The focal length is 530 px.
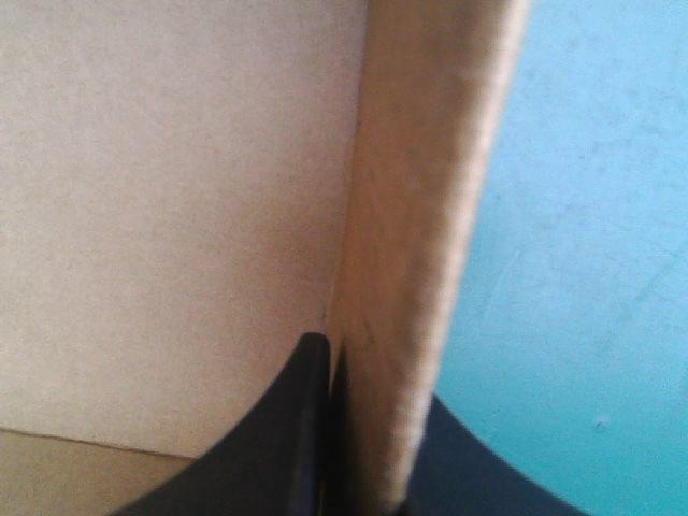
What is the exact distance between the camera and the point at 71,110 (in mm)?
158

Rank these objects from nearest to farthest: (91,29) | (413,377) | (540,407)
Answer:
(413,377) → (91,29) → (540,407)

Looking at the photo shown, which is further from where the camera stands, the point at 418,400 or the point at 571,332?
the point at 571,332

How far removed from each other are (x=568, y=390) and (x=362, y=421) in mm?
113

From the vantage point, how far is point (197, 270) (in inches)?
6.63

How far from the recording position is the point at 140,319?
17.3 centimetres

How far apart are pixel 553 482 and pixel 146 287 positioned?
151 mm

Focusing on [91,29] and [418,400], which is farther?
[91,29]

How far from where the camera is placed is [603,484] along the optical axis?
184 mm

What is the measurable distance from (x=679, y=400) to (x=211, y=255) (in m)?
0.16

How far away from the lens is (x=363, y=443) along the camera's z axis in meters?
0.09

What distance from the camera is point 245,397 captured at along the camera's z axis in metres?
0.18

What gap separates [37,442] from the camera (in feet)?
0.59

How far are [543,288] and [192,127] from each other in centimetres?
11.8

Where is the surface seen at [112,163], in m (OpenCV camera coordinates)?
(-0.069, -0.021, 0.161)

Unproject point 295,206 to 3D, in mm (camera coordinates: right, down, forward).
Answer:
(-15, -8, 163)

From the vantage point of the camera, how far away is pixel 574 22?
0.15 meters

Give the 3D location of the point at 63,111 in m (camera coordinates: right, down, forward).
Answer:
(-0.082, -0.036, 0.158)

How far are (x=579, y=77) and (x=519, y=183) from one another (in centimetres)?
3.4

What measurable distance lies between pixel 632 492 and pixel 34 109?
0.754 ft

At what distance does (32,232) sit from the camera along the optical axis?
16.7 centimetres

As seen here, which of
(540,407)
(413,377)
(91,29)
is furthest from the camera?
(540,407)

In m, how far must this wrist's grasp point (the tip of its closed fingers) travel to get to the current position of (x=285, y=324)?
0.05

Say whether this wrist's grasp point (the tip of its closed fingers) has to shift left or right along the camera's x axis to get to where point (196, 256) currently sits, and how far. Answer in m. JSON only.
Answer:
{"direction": "left", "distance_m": 0.047}

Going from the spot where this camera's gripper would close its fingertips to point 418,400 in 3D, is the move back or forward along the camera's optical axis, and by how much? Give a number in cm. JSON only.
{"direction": "back", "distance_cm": 4.4}

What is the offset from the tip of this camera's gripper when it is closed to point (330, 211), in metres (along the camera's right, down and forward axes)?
(-0.005, -0.039, 0.040)
